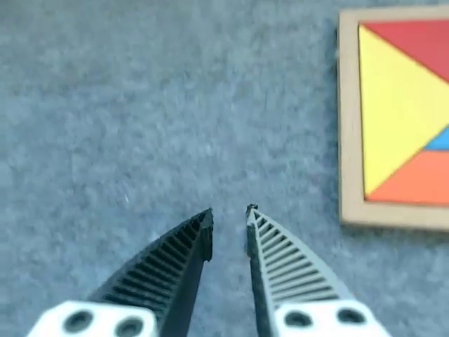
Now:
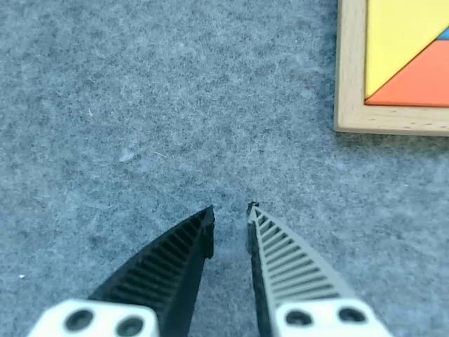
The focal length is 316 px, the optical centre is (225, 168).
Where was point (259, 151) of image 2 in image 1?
hidden
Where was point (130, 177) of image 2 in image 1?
hidden
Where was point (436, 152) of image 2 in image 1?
[432, 244]
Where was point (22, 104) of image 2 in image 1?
[69, 190]
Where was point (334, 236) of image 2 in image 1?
hidden
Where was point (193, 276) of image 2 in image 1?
on the gripper
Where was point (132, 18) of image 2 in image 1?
[169, 124]
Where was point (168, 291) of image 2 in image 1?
on the gripper
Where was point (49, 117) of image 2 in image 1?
[91, 202]
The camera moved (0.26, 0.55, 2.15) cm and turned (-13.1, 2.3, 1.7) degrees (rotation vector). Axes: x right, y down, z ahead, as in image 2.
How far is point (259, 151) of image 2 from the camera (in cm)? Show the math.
In image 1: hidden, so can't triangulate
Depth: about 14.3 cm
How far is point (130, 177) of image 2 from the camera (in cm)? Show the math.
In image 1: hidden, so can't triangulate
Depth: about 14.9 cm
